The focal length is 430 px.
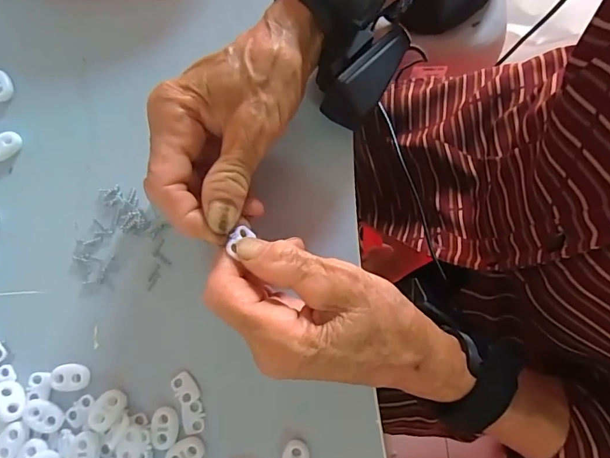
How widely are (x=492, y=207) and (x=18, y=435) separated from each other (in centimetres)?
35.7

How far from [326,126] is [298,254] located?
10.5cm

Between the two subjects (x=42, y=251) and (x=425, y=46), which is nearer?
(x=42, y=251)

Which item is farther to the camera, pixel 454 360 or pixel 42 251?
pixel 42 251

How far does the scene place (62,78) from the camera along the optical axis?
298 mm

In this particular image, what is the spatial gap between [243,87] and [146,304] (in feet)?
0.470

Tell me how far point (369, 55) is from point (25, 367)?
0.897ft

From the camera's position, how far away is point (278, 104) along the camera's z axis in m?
0.219

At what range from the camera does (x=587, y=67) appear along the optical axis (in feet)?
0.777

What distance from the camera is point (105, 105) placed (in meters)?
0.297

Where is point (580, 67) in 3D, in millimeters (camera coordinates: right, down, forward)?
(155, -91, 243)

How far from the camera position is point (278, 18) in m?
0.227

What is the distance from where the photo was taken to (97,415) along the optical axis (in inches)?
9.54

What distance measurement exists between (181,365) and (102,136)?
0.519ft

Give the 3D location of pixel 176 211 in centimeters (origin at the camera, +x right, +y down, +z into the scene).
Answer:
(-6.2, -0.8, 21.1)

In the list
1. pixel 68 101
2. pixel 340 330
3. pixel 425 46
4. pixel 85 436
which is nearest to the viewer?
pixel 340 330

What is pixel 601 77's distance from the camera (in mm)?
227

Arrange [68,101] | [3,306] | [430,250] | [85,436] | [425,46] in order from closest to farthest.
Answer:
1. [85,436]
2. [3,306]
3. [68,101]
4. [430,250]
5. [425,46]

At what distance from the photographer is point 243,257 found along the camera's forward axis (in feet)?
0.701

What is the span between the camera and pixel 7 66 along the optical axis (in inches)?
11.62

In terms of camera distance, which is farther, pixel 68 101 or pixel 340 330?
pixel 68 101

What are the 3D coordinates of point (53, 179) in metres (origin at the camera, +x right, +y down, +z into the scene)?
(-0.161, -0.032, 0.282)
